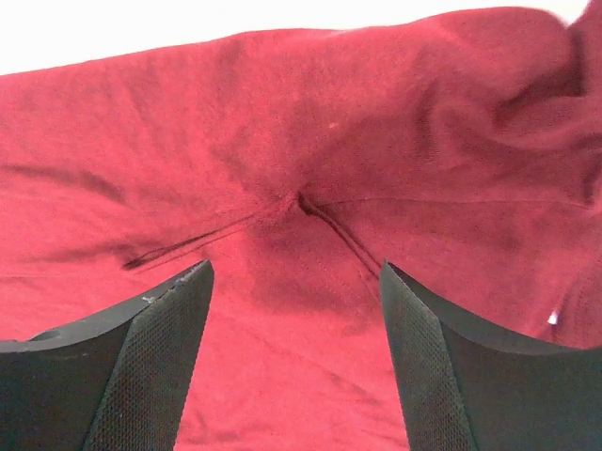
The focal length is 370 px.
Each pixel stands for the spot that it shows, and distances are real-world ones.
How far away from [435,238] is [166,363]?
12.0cm

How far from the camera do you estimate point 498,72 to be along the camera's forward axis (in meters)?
0.14

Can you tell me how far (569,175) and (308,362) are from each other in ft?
0.51

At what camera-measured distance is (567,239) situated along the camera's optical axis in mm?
156

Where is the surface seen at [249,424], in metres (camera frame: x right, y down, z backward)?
(-0.038, 0.127, -0.231)

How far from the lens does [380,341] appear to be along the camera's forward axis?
0.628ft

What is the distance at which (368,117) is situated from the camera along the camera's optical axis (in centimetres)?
15.1

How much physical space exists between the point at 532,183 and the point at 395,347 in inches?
3.52

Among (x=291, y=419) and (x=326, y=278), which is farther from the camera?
(x=291, y=419)

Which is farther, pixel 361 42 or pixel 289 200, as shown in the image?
pixel 289 200

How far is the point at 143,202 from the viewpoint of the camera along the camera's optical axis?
18.4cm

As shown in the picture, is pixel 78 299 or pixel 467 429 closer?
pixel 467 429

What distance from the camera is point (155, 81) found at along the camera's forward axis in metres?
0.16

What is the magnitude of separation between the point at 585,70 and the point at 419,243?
3.51 inches

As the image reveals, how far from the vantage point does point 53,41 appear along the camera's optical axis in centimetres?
16.1

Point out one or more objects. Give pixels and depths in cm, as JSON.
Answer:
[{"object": "cloth", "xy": [282, 141], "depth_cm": 16.1}]

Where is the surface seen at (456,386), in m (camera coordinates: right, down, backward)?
(0.029, 0.032, -0.072)

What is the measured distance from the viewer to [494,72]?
0.14m
